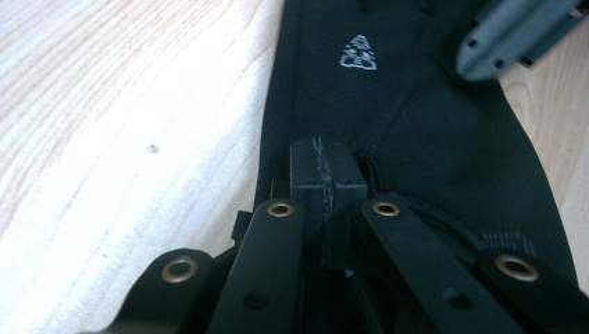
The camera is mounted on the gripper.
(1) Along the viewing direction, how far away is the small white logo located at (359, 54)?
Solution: 13 centimetres.
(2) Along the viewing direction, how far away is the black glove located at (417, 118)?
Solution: 13 centimetres.
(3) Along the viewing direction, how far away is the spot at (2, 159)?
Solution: 11 centimetres.
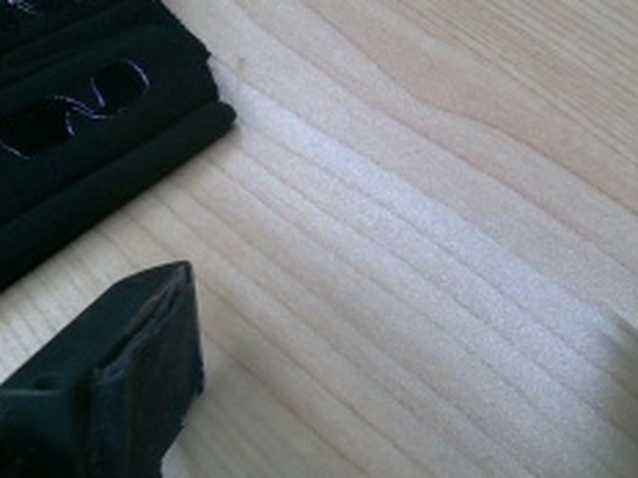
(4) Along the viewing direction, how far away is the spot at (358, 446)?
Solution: 10 centimetres.
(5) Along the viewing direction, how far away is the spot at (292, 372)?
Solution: 11 centimetres.
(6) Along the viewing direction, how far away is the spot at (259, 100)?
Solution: 14 centimetres.
